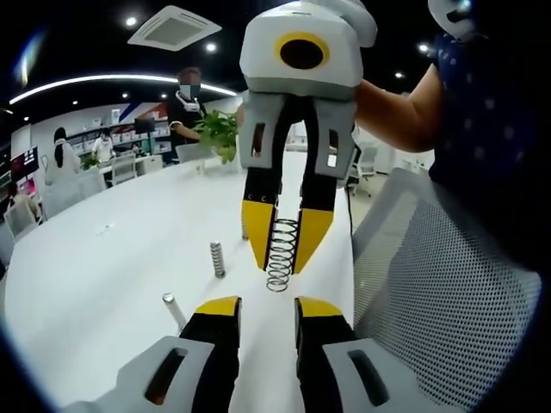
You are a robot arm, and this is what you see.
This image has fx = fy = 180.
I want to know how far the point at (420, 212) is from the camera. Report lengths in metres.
0.197 metres.

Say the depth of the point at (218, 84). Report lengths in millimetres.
3898 millimetres.

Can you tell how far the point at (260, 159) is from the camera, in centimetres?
11.5 centimetres.

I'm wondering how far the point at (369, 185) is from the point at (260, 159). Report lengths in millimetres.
4246 millimetres.

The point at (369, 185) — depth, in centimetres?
369.0 centimetres.

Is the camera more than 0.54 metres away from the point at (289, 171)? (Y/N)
Y.

